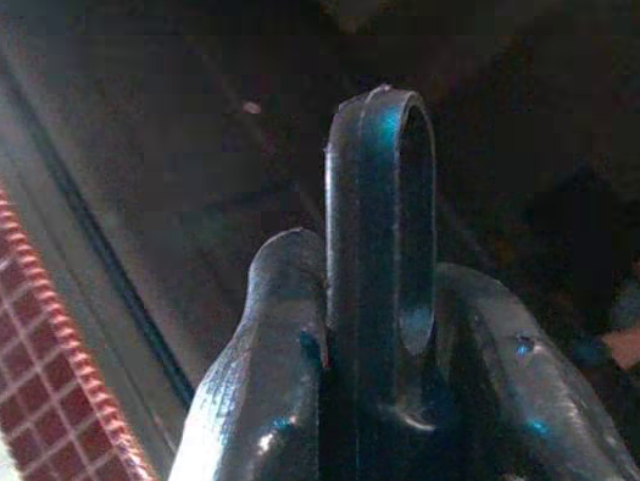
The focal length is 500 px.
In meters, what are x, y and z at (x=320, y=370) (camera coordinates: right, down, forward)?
(0.000, 0.017, 0.065)

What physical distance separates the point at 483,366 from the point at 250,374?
1.23 inches

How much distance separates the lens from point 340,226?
0.227 ft

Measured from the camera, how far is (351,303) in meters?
0.069

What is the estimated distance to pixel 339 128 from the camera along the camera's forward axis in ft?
0.240

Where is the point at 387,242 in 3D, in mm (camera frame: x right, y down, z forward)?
(9, 0, 68)

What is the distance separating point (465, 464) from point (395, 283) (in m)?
0.026

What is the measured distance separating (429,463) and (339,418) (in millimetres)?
14

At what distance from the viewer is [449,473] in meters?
0.066

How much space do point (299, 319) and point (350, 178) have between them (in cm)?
2.1

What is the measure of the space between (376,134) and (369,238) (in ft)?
0.046

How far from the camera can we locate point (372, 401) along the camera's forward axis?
6.8cm

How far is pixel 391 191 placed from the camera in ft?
0.223

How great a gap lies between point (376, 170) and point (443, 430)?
36mm

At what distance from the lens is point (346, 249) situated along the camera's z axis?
69 millimetres

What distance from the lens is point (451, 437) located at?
0.066 m

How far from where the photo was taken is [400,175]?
0.071m

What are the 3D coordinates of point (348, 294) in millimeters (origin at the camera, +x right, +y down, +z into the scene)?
(4, 8, 70)
